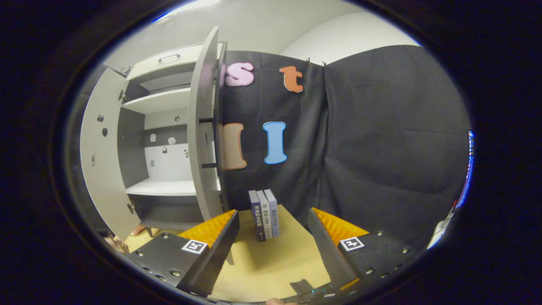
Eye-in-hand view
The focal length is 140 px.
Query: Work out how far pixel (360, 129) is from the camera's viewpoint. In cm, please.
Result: 74.3 centimeters
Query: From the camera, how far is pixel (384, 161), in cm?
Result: 59.5 centimeters
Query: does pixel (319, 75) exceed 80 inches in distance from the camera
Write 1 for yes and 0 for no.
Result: 0
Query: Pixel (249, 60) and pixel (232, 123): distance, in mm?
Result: 579 millimeters
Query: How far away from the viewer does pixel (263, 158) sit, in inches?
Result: 35.2 inches
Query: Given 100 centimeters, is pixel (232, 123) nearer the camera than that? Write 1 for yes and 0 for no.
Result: 1
